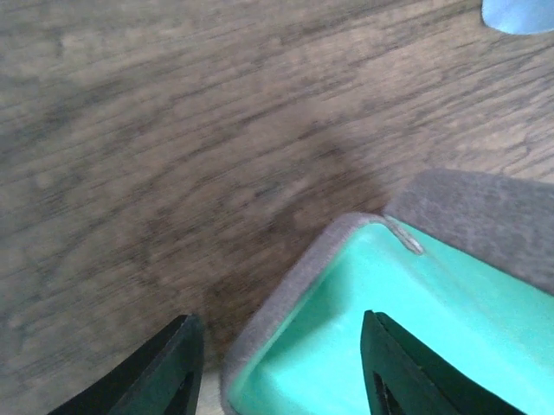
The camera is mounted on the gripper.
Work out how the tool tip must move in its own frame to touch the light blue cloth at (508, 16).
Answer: Right by 0.073 meters / up by 0.083 meters / forward by 0.053 meters
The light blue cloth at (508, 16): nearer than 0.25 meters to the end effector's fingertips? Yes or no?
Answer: Yes
